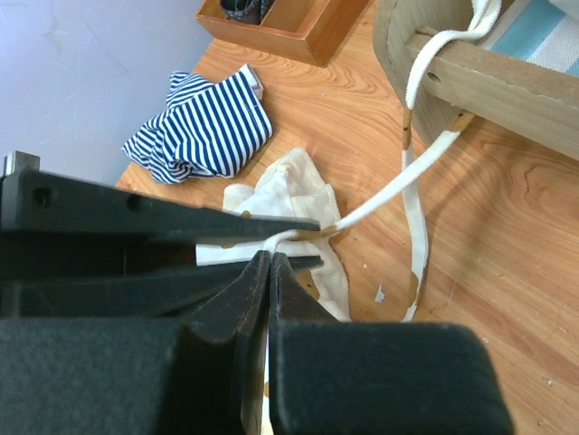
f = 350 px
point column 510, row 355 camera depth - 23.0 centimetres.
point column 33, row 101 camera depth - 50.2 centimetres.
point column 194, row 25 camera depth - 56.9 centimetres.
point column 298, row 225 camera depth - 16.7 centimetres.
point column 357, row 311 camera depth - 29.8 centimetres.
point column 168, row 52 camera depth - 56.9 centimetres.
